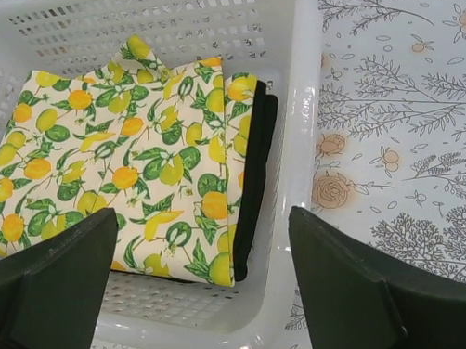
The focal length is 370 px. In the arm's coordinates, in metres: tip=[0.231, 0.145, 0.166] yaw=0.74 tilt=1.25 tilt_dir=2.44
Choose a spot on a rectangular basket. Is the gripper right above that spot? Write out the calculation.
Rectangular basket: at (240, 6)
Spot straight below the gripper: (277, 257)
Gap right in the picture ≈ -0.001 m
Gap up in the picture ≈ 0.185 m
Picture right, in the arm's axes = (cos(yaw), sin(yaw)) = (cos(0.74), sin(0.74)) = (0.738, 0.674)
Picture up, in the arm's axes = (-sin(yaw), cos(yaw)) = (-0.674, 0.738)
Move = gap right * picture right + gap up * picture up = -0.001 * (0.738, 0.674) + 0.185 * (-0.674, 0.738) = (-0.125, 0.136) m
Target = tip + move = (0.231, 0.145) + (-0.125, 0.136) = (0.106, 0.281) m
Length of the move = sqrt((-0.125)^2 + 0.136^2) = 0.185 m
Lined up (within 0.02 m)? 0.185 >= 0.02, so no
